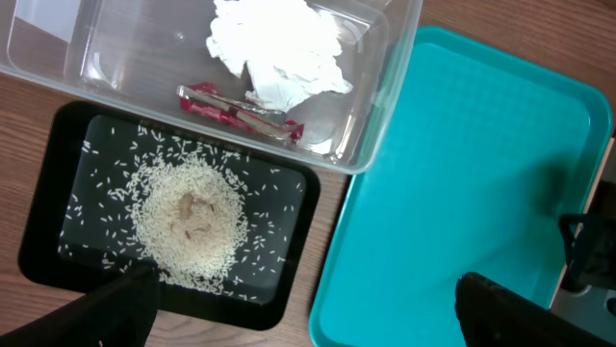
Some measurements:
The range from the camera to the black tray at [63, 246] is 34.2 cm.
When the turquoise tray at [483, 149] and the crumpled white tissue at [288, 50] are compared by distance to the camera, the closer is the crumpled white tissue.
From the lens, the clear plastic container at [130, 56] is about 33.1 cm away.
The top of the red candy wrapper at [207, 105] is 6.7 cm above the work surface.
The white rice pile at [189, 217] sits 35.0 cm from the camera.
